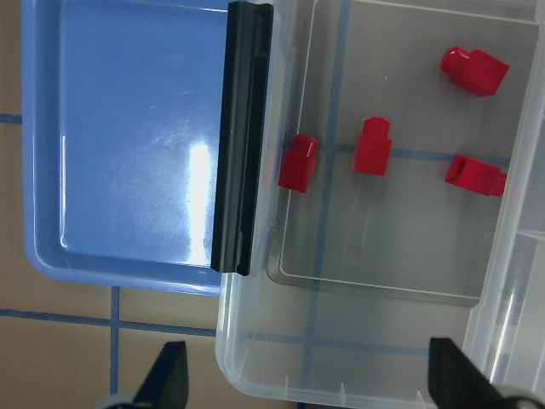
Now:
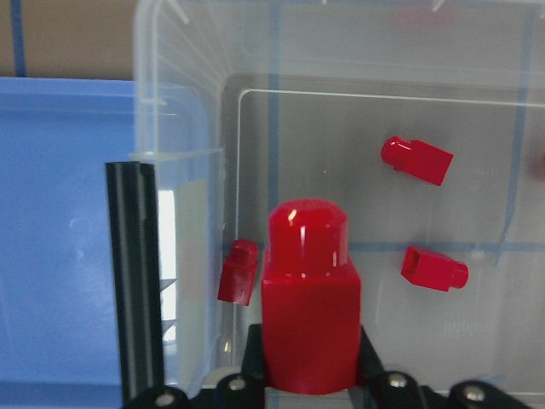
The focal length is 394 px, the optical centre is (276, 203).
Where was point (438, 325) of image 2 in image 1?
[475, 234]
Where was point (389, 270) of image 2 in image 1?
[435, 178]
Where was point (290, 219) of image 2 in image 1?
moved
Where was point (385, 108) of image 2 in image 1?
[448, 22]
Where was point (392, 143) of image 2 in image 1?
[453, 52]
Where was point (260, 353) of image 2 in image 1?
on the gripper
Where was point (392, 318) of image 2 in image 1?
[432, 224]
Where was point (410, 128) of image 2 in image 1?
[470, 43]
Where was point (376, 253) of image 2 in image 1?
[425, 161]
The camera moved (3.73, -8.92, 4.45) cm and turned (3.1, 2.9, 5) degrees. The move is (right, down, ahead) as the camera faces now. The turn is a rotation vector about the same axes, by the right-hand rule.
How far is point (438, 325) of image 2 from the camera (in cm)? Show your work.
Match in image 1: (475, 234)
Lens distortion: small
Without the rotation = (475, 234) rotated by (-3.1, -2.9, -5) degrees = (454, 238)
Parallax in y = 238 - 325 = -87 px
Pixels from centre = 238 - 203 = 35 px
Depth = (focal length * move down - pixels from centre * move ahead) / parallax = (394 * (-8.92) - 35 * 4.45) / (-87) = (-3514.48 - 155.75) / (-87) = -3670.23 / (-87) = 42.2 cm
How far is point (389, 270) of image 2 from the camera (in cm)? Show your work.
Match in image 1: (435, 178)
Lens distortion: small
Without the rotation = (435, 178) rotated by (-3.1, -2.9, -5) degrees = (410, 187)
Parallax in y = 187 - 270 = -83 px
Pixels from centre = 187 - 203 = -16 px
Depth = (focal length * move down - pixels from centre * move ahead) / parallax = (394 * (-8.92) - (-16) * 4.45) / (-83) = (-3514.48 - (-71.2)) / (-83) = -3443.28 / (-83) = 41.5 cm
